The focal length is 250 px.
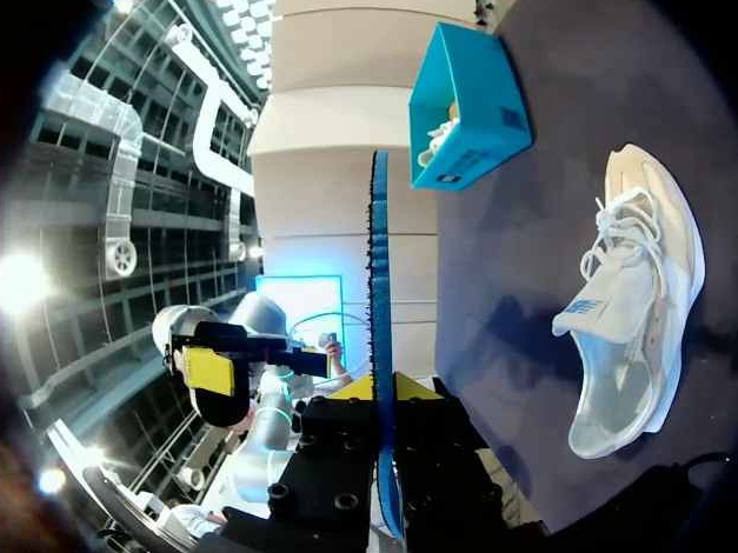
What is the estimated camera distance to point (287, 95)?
1.623 metres

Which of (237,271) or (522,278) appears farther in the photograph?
(237,271)

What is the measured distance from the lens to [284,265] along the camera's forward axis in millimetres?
1970

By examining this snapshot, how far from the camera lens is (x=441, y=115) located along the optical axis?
64.7cm

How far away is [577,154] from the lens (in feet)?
0.704

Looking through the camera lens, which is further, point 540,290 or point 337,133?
point 337,133

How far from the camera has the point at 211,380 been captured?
0.121 metres

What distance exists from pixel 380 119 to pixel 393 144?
0.273 meters

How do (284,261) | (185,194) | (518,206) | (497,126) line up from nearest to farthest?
(497,126)
(518,206)
(284,261)
(185,194)

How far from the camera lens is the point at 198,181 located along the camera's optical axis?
4.176 m

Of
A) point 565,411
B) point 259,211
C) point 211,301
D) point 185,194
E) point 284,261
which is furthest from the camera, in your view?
point 211,301

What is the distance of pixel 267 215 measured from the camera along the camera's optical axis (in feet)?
5.946

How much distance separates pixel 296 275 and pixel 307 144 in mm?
933

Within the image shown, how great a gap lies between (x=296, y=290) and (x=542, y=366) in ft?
5.334

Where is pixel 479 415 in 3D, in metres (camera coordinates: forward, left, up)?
(0.518, -0.279, -0.359)

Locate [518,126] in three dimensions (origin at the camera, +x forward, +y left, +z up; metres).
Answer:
(0.300, -0.241, 0.253)

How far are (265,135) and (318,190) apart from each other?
611 mm

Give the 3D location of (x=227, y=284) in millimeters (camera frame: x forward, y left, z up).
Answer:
(6048, 3896, -187)

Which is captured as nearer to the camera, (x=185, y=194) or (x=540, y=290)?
(x=540, y=290)

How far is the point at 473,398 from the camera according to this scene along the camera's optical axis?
1.852 feet

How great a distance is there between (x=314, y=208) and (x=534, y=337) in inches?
67.98

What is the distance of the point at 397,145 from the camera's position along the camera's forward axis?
59.73 inches

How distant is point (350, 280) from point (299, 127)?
4.152ft
